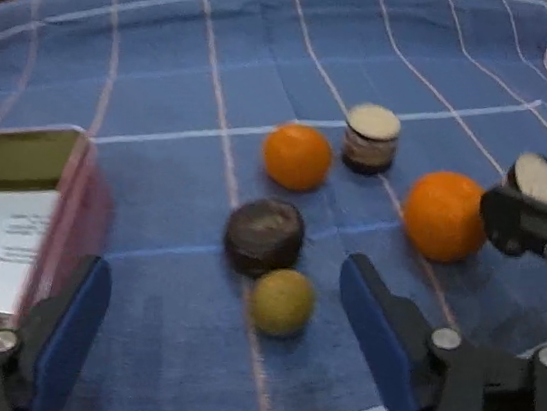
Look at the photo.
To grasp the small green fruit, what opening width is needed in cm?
around 2.6 centimeters

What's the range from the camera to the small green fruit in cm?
around 14.2 centimeters

